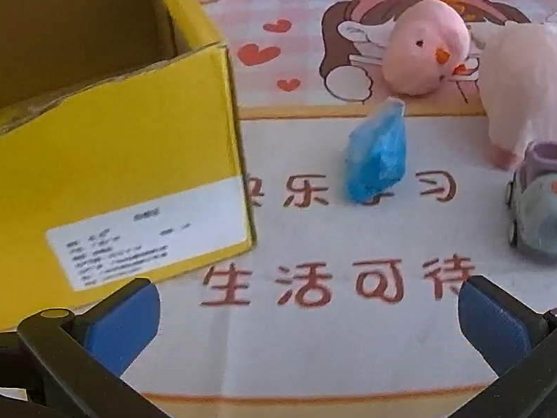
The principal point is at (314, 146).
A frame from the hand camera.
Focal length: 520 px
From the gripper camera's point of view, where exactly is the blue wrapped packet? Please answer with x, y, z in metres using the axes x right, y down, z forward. (0.033, -0.002, 0.265)
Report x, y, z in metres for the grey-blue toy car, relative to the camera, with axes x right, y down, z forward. (0.112, 0.023, 0.229)
